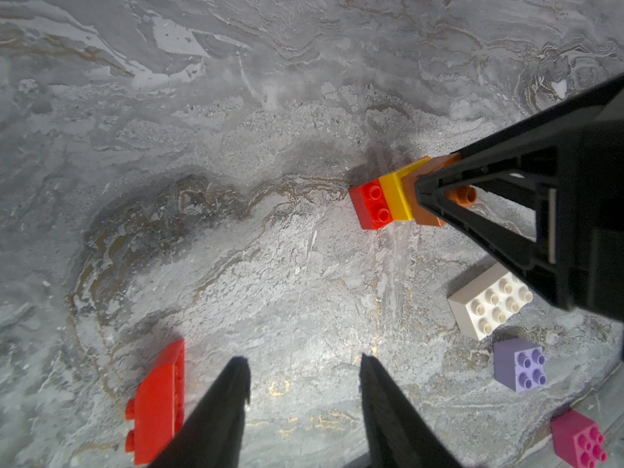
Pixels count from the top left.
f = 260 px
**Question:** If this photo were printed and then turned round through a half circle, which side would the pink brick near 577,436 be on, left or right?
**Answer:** left

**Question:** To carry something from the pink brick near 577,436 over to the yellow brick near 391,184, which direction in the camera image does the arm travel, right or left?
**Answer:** left

